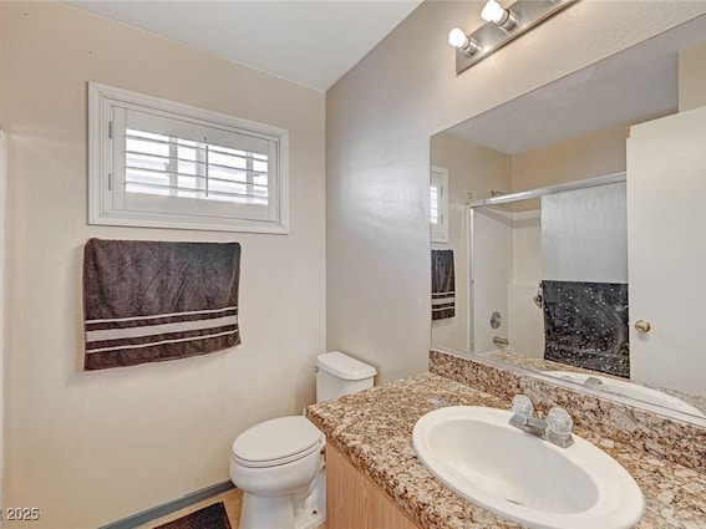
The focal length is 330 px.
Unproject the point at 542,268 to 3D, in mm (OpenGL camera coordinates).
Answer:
(585, -12, -984)

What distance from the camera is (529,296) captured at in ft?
3.37

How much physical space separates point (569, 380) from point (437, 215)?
715 mm

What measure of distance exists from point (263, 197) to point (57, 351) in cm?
115

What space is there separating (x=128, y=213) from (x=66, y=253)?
0.29 meters

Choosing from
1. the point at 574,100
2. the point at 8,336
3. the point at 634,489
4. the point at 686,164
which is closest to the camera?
the point at 634,489

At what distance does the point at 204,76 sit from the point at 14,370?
1.57 metres

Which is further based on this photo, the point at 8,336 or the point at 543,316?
the point at 8,336

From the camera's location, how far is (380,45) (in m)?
1.60

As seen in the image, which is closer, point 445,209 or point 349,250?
point 445,209

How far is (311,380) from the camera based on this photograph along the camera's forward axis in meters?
2.06

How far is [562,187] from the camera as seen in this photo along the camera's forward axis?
94cm

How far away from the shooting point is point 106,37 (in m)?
1.53

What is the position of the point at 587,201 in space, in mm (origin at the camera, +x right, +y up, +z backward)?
(653, 177, -882)

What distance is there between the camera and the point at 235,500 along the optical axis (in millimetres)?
1730

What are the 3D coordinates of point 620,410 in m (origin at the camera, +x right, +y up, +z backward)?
(0.65, -0.35, -0.76)

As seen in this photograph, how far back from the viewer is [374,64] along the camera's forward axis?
165 centimetres

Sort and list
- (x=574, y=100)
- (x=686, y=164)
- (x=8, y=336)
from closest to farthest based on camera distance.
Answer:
(x=686, y=164) → (x=574, y=100) → (x=8, y=336)

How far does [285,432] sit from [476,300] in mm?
1057

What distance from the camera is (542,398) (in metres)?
0.92

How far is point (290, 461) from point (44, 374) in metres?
1.09

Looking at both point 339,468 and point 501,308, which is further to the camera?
point 501,308

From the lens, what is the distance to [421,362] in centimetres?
138
